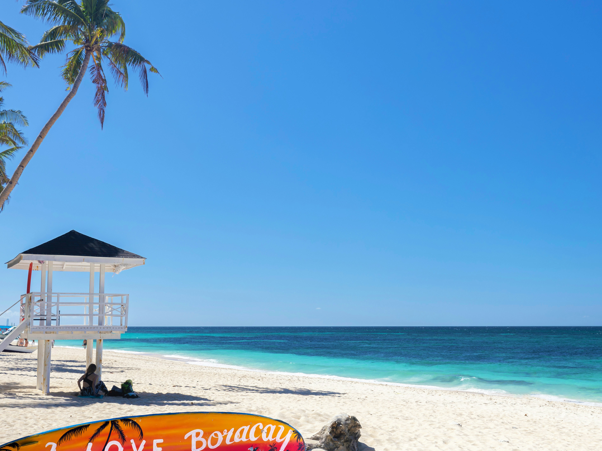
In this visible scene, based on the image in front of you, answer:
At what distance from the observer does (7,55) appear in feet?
51.9

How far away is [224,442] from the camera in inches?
210

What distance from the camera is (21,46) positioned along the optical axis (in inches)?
628

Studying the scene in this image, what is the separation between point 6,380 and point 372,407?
1127 centimetres

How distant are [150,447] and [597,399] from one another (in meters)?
19.0

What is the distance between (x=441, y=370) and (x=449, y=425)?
20.1 metres

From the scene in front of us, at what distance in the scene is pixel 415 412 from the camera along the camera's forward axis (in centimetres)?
1111

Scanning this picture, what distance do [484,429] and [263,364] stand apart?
25813 millimetres

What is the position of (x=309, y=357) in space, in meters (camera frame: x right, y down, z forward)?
(0.75, 11.16, 40.92)

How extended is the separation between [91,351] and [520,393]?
53.2 feet

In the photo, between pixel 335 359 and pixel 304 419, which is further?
pixel 335 359

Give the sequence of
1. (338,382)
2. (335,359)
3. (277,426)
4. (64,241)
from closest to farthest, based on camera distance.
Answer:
(277,426) < (64,241) < (338,382) < (335,359)

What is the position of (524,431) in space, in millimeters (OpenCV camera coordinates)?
(4519, 4152, 9556)

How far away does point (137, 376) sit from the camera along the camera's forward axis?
66.0ft

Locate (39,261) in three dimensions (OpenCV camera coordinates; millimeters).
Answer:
(-6132, 859, 11794)

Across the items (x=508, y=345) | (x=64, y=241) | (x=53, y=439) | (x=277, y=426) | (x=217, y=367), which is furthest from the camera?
(x=508, y=345)

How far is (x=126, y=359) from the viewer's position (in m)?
34.0

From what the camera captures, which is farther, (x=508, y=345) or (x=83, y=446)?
(x=508, y=345)

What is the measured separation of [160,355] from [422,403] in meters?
34.7

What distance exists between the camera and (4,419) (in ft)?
26.7

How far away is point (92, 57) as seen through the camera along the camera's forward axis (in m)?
17.3

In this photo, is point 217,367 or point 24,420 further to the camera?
point 217,367

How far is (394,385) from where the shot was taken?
69.2 ft
